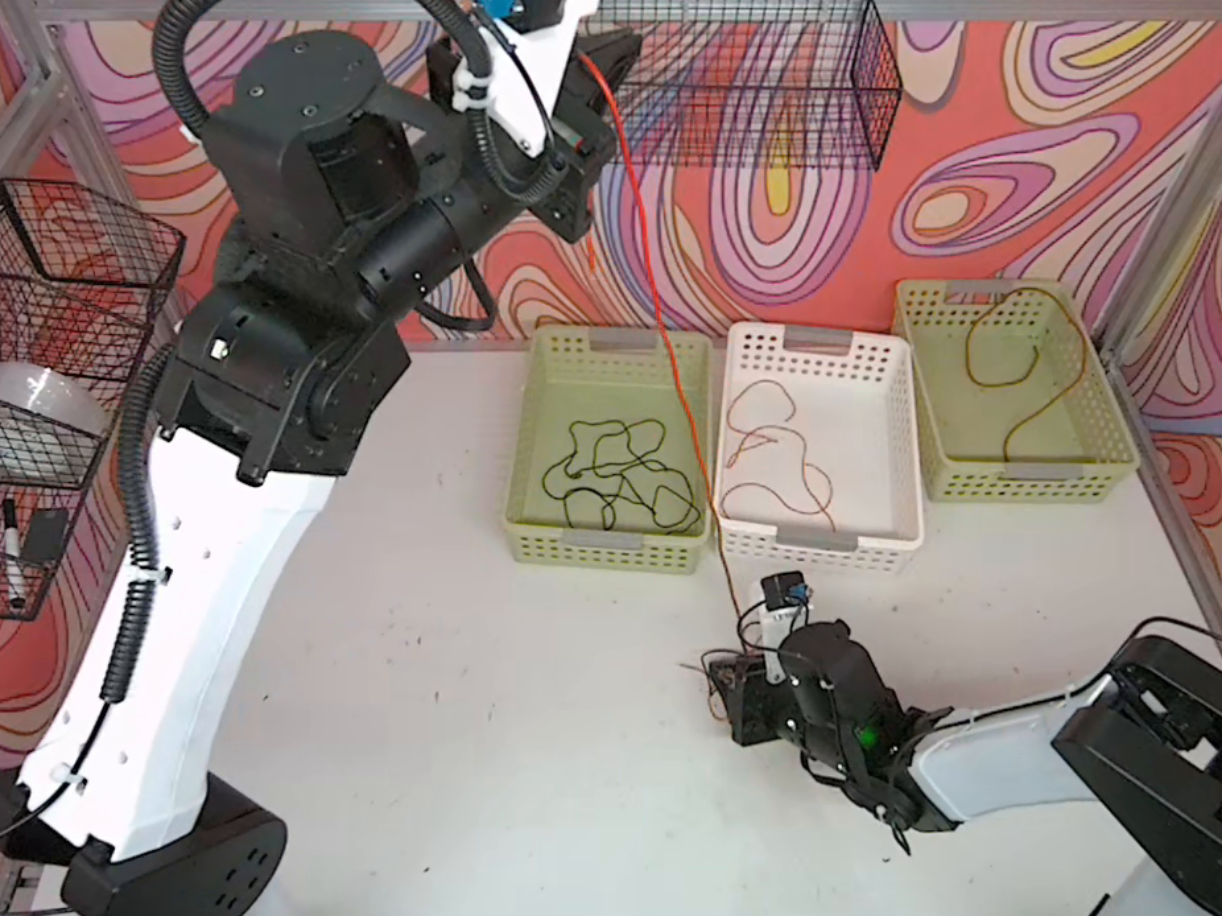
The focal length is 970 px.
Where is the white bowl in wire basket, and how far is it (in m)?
(54, 403), 0.745 m
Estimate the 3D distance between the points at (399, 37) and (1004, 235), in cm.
74.1
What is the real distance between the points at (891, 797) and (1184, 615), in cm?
51.1
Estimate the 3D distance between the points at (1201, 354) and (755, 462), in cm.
52.9
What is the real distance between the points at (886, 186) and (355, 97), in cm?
89.1
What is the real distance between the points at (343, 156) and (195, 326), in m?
0.100
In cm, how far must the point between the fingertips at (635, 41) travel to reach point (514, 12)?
13.6
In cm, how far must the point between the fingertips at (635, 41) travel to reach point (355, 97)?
20.2
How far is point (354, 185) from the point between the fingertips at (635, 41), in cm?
20.4
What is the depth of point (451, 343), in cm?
126.4
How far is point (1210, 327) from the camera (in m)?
1.095
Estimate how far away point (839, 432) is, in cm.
114.8
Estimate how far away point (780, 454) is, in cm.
112.3
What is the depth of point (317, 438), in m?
0.407
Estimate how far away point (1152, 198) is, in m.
1.138
